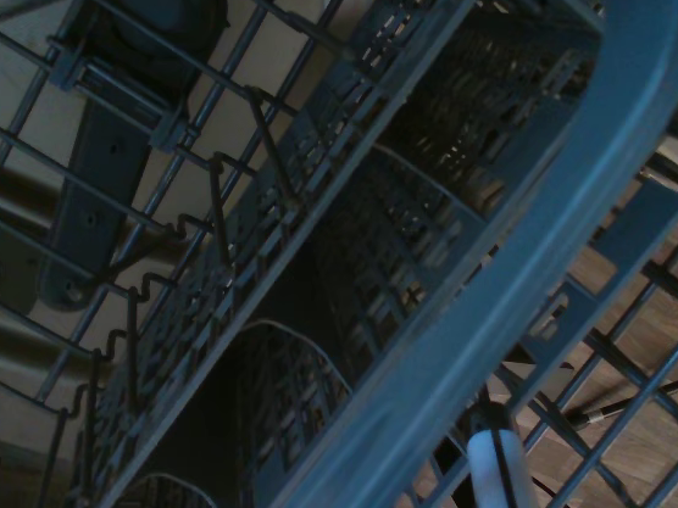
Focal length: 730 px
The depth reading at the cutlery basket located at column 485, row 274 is 12 cm.
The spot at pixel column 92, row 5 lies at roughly 29 cm from the camera.
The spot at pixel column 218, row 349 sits 20 cm from the camera.
